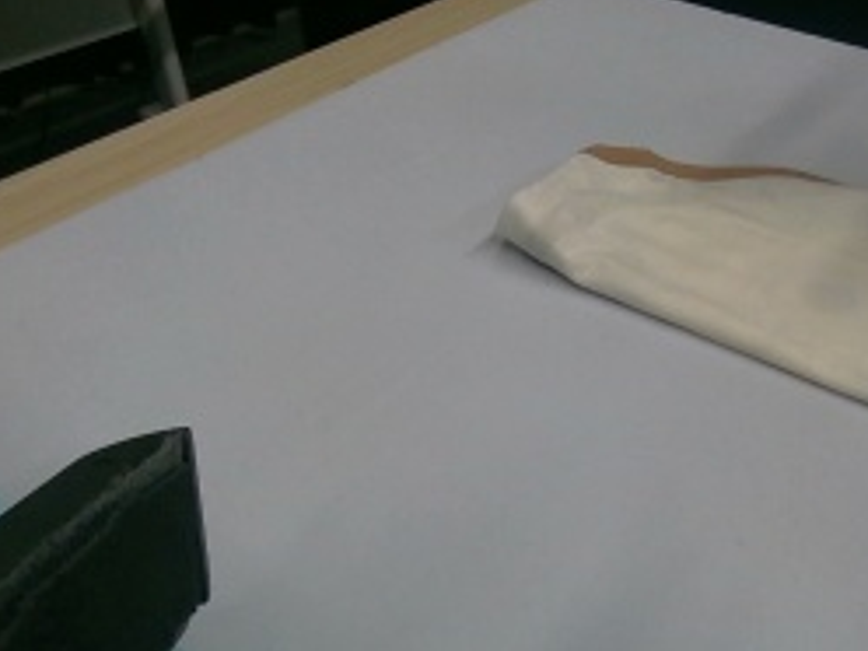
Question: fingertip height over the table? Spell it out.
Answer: Twelve centimetres.

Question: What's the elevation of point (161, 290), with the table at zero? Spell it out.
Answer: Zero centimetres.

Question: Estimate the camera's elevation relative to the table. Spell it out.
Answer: Twenty-one centimetres.

